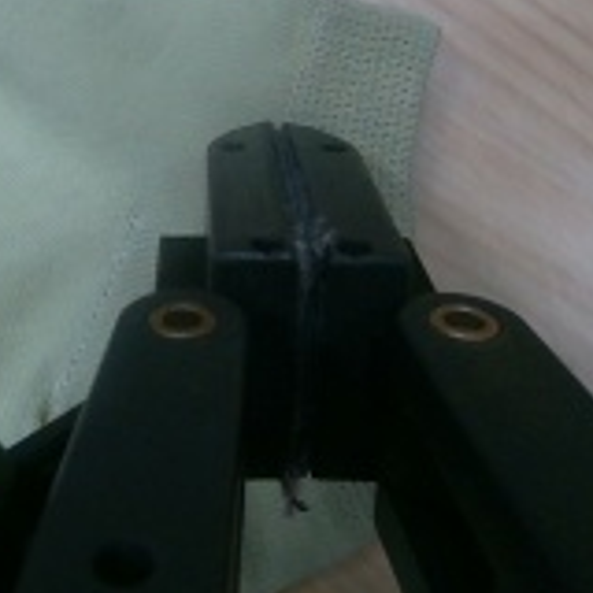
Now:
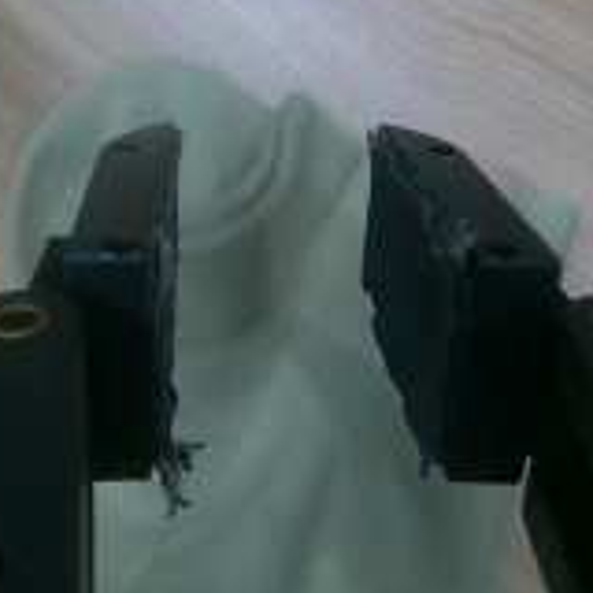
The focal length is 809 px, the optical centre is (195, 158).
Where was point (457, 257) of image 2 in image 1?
on the gripper
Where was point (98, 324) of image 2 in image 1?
on the gripper
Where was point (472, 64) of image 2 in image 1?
out of view
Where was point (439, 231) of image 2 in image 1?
on the gripper
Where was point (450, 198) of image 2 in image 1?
on the gripper
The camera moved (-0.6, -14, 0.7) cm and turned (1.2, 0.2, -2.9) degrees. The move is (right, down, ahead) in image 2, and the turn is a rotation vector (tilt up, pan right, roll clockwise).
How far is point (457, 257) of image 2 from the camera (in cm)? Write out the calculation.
Same point in image 1: it moves with the camera, so can't triangulate
Depth by eye ≈ 7.3 cm
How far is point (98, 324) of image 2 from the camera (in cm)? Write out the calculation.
Same point in image 1: it moves with the camera, so can't triangulate
Depth by eye ≈ 7.3 cm
